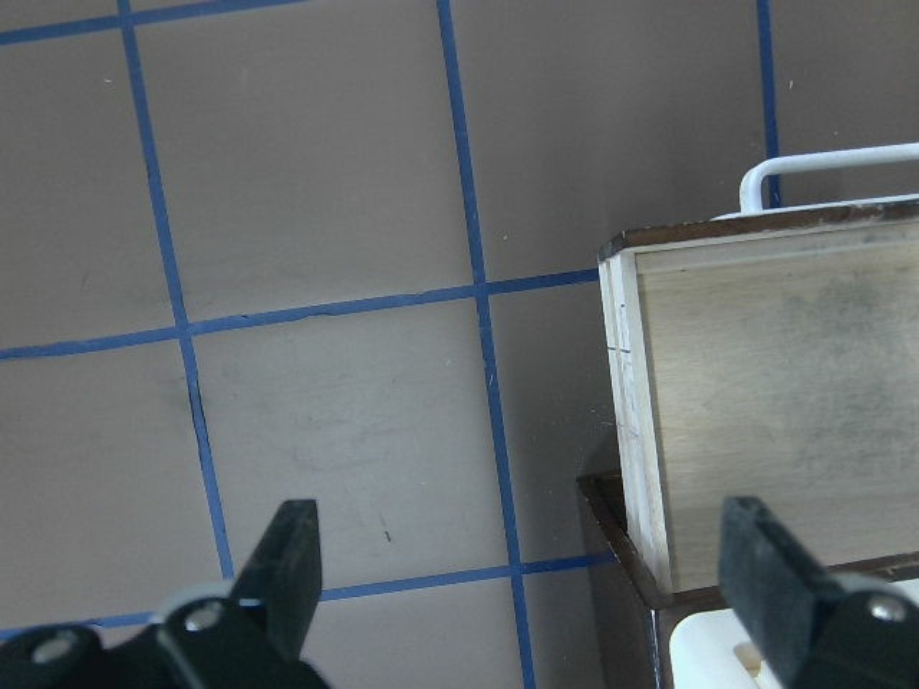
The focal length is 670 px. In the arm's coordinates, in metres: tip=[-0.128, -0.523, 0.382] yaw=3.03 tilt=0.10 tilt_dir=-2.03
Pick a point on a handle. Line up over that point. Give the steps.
Handle: pixel (814, 161)
Spot straight below the gripper: (480, 336)
Gap right in the image ~ 0.190 m
Gap up in the image ~ 0.113 m
Image right, in the arm's axes = (cos(yaw), sin(yaw)) = (cos(3.03), sin(3.03)) = (-0.994, 0.111)
Image up, in the arm's axes = (-sin(yaw), cos(yaw)) = (-0.111, -0.994)
Move = gap right * image right + gap up * image up = 0.190 * (-0.994, 0.111) + 0.113 * (-0.111, -0.994) = (-0.201, -0.091) m
Goal = tip + move = (-0.128, -0.523) + (-0.201, -0.091) = (-0.329, -0.614) m
Length of the move = sqrt((-0.201)**2 + (-0.091)**2) = 0.221 m
Already lined up (within 0.02 m)? 0.221 >= 0.02, so no
